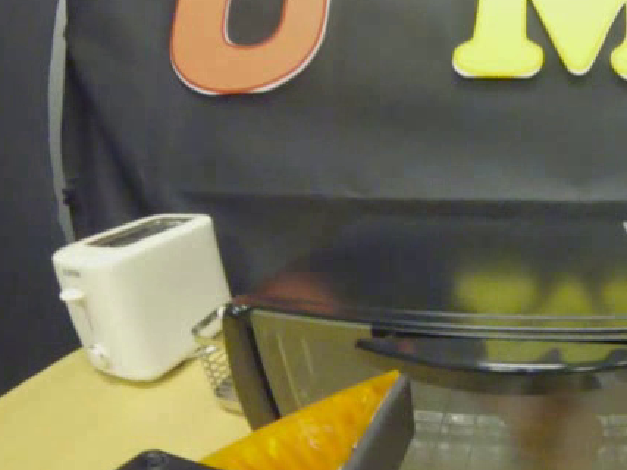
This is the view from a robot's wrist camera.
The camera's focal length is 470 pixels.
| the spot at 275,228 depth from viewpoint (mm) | 671 |
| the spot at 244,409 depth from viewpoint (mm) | 265 |
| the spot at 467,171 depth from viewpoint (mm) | 549 |
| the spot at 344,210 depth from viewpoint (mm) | 623 |
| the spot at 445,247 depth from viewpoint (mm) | 317 |
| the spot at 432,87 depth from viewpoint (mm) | 546 |
